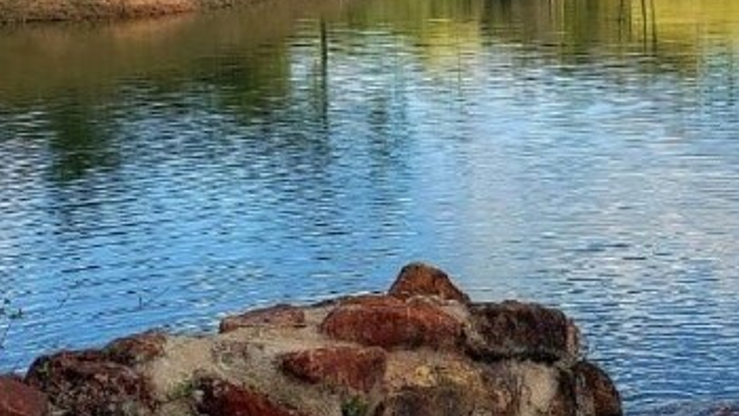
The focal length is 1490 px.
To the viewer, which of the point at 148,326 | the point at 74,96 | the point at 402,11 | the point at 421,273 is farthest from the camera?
the point at 402,11

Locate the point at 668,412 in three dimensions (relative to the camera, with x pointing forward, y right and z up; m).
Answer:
(9.08, 1.82, -1.25)

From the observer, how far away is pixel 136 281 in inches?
479

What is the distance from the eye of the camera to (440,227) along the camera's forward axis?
13843 millimetres

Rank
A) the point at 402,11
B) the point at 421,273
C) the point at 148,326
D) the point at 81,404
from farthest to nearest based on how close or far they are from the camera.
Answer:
the point at 402,11
the point at 148,326
the point at 421,273
the point at 81,404

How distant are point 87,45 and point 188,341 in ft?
75.1

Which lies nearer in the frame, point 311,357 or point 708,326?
point 311,357

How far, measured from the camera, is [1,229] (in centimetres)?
1417

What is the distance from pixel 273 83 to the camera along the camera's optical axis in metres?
24.1

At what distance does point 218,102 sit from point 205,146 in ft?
12.5

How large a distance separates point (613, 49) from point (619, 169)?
12816 millimetres

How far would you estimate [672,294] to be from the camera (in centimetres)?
1134

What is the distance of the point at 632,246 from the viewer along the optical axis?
12784 mm

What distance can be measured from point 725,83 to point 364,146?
7.57m

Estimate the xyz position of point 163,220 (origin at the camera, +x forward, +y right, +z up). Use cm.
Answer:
(1427, -192, -11)

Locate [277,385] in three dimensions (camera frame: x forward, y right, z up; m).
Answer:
(7.74, -0.46, -0.90)

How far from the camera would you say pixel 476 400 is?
323 inches

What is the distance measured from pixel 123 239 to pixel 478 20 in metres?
23.4

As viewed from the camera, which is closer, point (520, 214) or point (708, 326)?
point (708, 326)

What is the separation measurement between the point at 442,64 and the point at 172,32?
8124 mm

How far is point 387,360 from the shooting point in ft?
26.2

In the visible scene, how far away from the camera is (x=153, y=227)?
553 inches

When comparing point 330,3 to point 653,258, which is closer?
point 653,258
